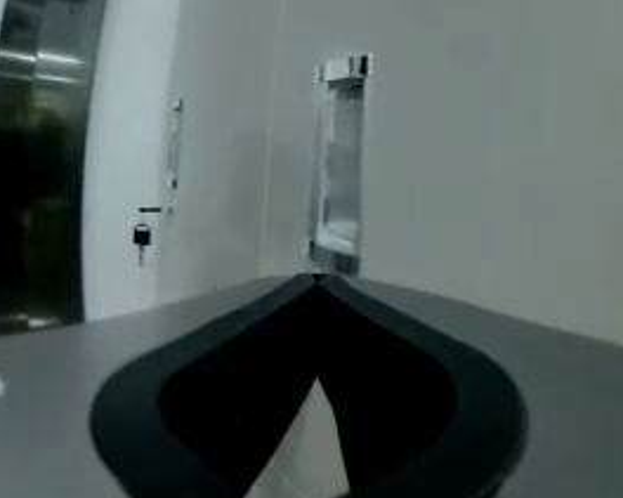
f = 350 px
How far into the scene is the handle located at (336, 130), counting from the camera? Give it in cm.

17.3 cm

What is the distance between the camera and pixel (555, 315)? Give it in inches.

4.1 in

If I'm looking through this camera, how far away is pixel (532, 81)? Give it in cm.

9.3 cm

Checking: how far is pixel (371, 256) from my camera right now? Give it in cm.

16.6 cm

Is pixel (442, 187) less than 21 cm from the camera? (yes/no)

Yes

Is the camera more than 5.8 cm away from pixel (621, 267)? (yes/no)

Yes

